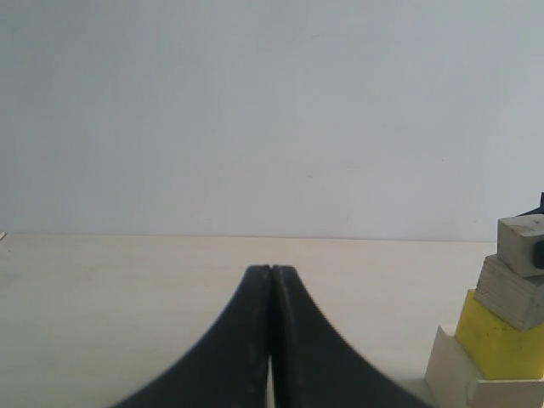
What's the range from the camera to the plain wall near (x=273, y=110) in centimeters?
~68.5 cm

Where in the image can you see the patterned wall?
Not found

